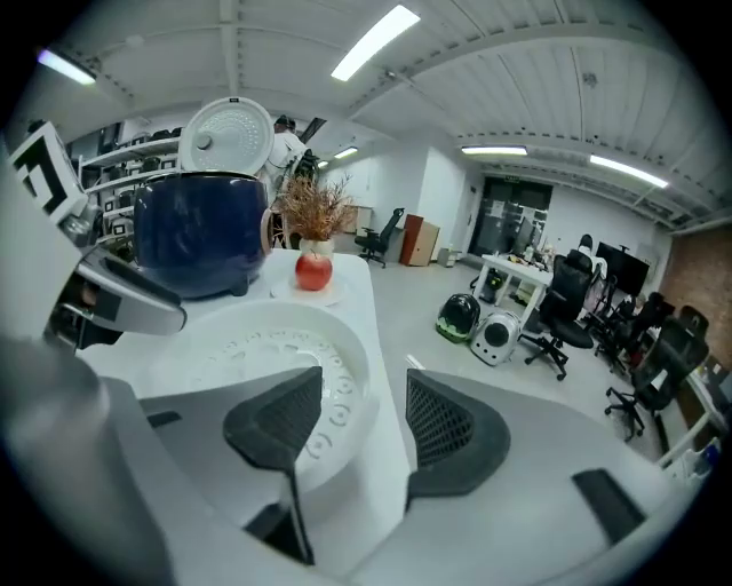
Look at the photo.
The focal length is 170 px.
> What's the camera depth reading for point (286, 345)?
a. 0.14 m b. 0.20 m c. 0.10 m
b
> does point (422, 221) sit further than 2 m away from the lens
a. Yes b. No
a
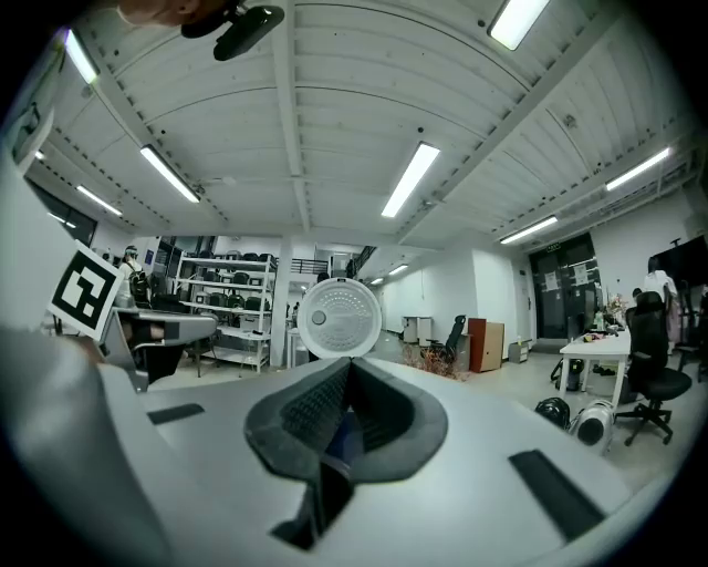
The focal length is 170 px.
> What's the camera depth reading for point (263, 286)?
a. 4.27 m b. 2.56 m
b
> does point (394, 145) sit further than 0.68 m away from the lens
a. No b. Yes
b
